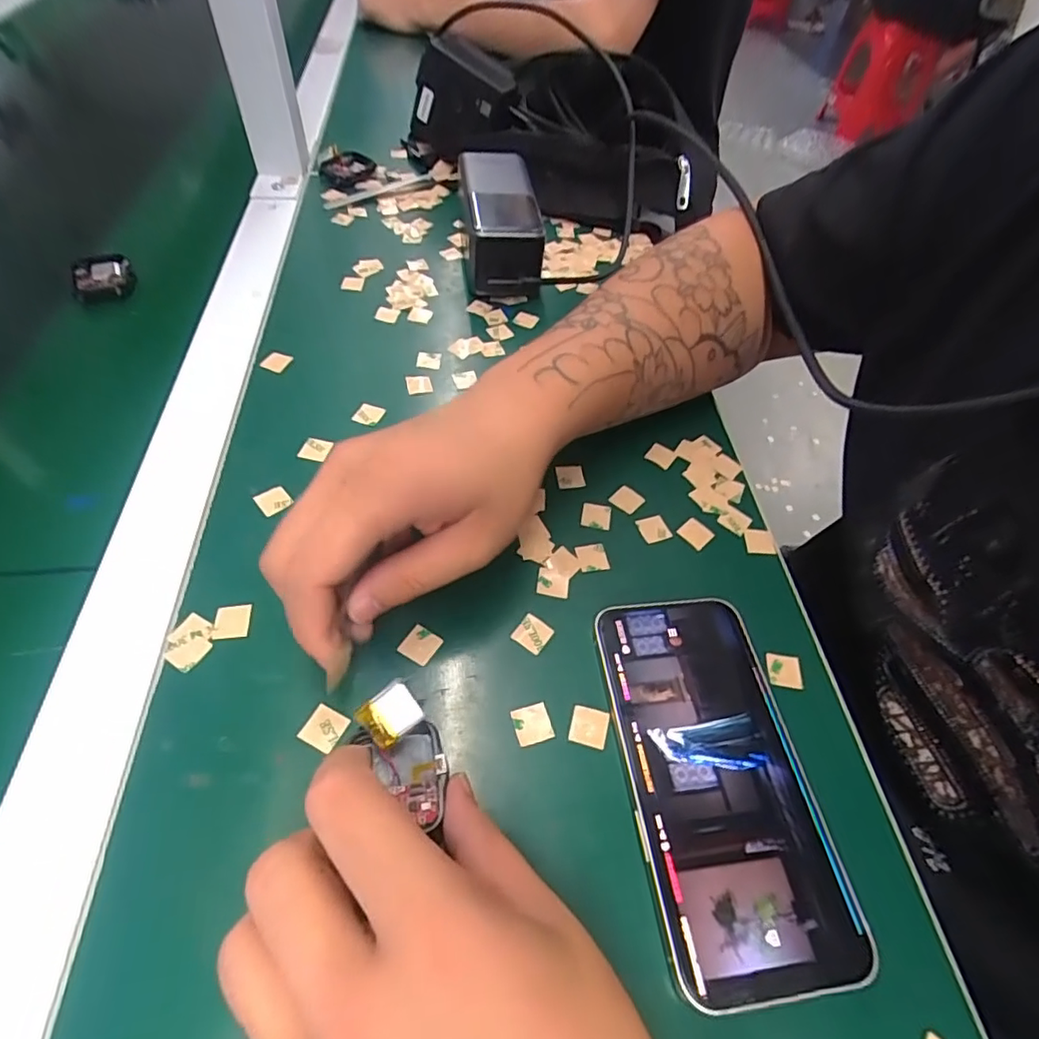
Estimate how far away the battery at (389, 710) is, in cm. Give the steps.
Edges: (366, 733), (413, 696)
Actual span across the view ≈ 2.4 cm
Span in pixels = √((413 - 366)² + (733 - 696)²) = 60 px
Focal length ≈ 560 px
Distance from the camera = focal length × actual span / span in pixels = 560 × 2.4 / 60 = 22.4 cm
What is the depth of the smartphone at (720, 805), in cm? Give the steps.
Edges: (680, 602), (785, 1000)
Actual span across the view ≈ 16.8 cm
Span in pixels = √((785 - 680)² + (1000 - 602)²) = 412 px
Distance from the camera = focal length × actual span / span in pixels = 560 × 16.8 / 412 = 22.8 cm
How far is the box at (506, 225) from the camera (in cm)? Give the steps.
Edges: (498, 153), (508, 299)
Actual span across the view ≈ 11.2 cm
Span in pixels = √((508 - 498)² + (299 - 153)²) = 146 px
Distance from the camera = focal length × actual span / span in pixels = 560 × 11.2 / 146 = 43.0 cm
